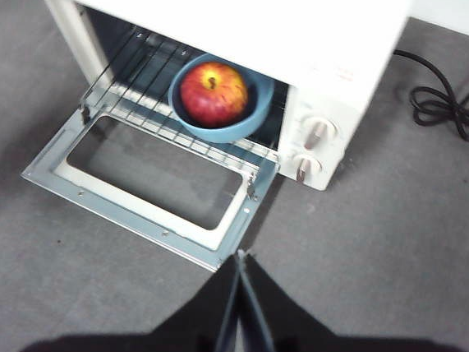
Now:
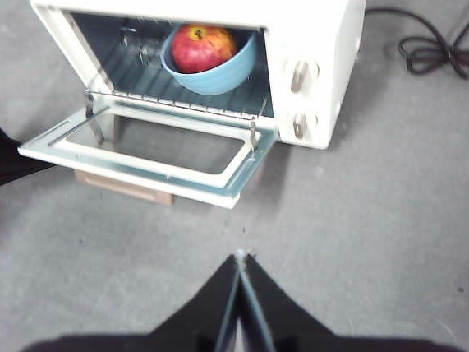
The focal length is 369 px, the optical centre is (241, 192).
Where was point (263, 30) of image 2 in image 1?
[288, 85]
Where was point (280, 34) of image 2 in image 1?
[308, 93]
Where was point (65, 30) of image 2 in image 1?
[73, 18]
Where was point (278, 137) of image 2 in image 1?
[276, 172]
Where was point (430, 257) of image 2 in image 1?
[399, 317]
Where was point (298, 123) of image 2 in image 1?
[302, 170]
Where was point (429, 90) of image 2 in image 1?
[429, 143]
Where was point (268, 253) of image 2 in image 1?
hidden
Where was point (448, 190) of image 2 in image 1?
[428, 252]
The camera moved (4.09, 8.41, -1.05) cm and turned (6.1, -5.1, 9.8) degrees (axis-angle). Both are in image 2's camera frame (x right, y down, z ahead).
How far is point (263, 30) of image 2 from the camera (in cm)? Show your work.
Match in image 1: (288, 85)
Lens distortion: small
Without the rotation = (288, 85) rotated by (-6.1, 5.1, -9.8) degrees = (305, 116)
Disparity in y = 116 - 30 = 86 px
Pixels from centre = 116 - 192 = -76 px
Depth = (focal length * move down - pixels from centre * move ahead) / disparity = (369 * 8.41 - (-76) * (-1.05)) / 86 = (3103.29 - 79.8) / 86 = 3023.49 / 86 = 35.2 cm
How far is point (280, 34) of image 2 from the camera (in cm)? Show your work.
Match in image 1: (308, 93)
Lens distortion: small
Without the rotation = (308, 93) rotated by (-6.1, 5.1, -9.8) degrees = (326, 120)
Disparity in y = 120 - 34 = 86 px
Pixels from centre = 120 - 192 = -72 px
Depth = (focal length * move down - pixels from centre * move ahead) / disparity = (369 * 8.41 - (-72) * (-1.05)) / 86 = (3103.29 - 75.6) / 86 = 3027.69 / 86 = 35.2 cm
